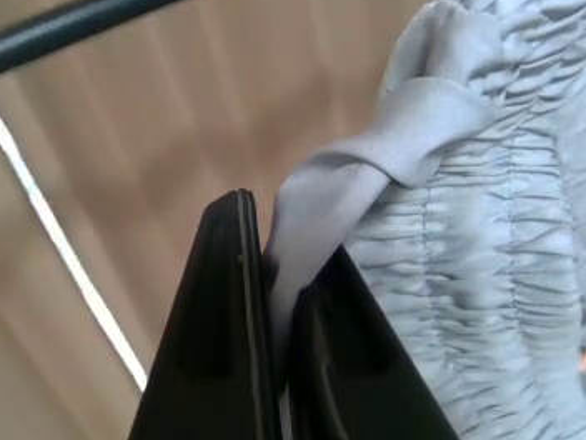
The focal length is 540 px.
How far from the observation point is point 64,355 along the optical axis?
61.9 cm

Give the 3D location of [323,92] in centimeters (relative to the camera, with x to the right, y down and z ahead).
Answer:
(3.4, -15.2, 65.9)

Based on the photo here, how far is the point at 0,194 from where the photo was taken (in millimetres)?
497

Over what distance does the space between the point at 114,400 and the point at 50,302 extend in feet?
0.625

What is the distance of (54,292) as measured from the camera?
57.1cm

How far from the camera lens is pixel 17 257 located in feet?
1.752

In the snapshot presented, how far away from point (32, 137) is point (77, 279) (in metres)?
0.172

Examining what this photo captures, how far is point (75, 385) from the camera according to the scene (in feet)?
2.128

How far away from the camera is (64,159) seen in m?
0.516

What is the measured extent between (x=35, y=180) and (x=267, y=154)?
27.2 cm

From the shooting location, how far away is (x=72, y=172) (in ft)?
1.725

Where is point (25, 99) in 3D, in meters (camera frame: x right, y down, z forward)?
(-0.248, -0.113, 0.477)

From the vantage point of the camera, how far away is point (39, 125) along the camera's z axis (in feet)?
1.614

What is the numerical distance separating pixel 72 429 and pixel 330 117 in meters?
0.528

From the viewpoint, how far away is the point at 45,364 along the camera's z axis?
61.3 centimetres

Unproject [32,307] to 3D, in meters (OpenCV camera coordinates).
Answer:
(-0.291, 0.097, 0.571)
